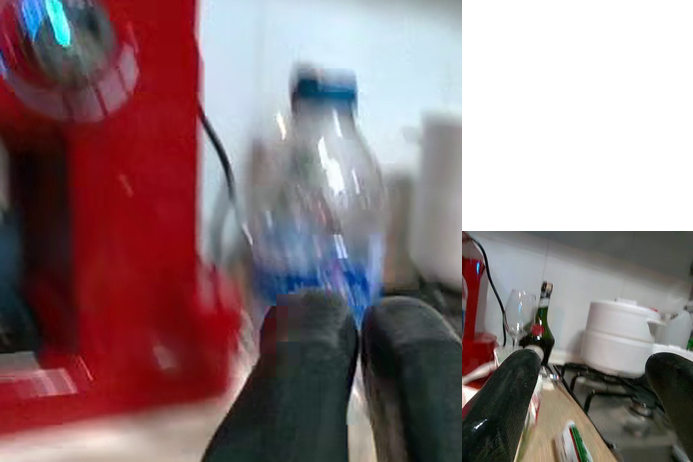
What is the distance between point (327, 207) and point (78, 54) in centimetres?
16.7

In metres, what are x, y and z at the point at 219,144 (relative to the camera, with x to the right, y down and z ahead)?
(-0.009, -0.079, 0.575)

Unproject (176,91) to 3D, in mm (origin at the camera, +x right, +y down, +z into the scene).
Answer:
(-32, -83, 373)

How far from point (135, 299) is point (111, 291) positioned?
16 millimetres

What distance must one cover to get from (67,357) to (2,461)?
0.230 feet

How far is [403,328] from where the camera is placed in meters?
0.083

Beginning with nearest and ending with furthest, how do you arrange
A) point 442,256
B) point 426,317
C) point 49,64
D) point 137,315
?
point 426,317 < point 49,64 < point 137,315 < point 442,256

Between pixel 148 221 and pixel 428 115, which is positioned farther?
pixel 428 115

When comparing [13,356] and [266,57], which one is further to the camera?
[266,57]

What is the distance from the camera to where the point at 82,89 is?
1.131 feet

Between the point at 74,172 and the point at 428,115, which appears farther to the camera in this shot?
the point at 428,115

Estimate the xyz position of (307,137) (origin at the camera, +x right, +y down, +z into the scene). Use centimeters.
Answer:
(3.4, -4.0, 26.0)

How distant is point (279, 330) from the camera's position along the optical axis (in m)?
0.086

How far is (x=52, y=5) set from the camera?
32.7 centimetres

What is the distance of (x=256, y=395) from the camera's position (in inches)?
2.76

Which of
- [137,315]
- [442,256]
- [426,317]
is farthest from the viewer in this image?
[442,256]

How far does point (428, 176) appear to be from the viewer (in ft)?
1.907

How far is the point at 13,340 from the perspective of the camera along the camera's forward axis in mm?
419

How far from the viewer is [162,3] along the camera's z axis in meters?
0.357

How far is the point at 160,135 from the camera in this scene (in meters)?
0.375

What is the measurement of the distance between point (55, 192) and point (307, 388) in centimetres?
32.9

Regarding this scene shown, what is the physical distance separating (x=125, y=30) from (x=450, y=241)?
355mm
